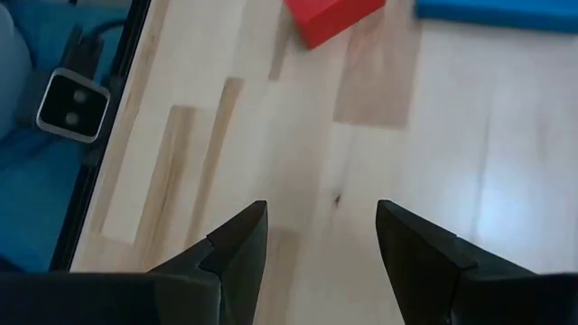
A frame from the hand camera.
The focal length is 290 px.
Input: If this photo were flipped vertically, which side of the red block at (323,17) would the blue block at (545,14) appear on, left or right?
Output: right
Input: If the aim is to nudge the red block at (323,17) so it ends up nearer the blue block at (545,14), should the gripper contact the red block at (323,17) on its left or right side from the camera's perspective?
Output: left
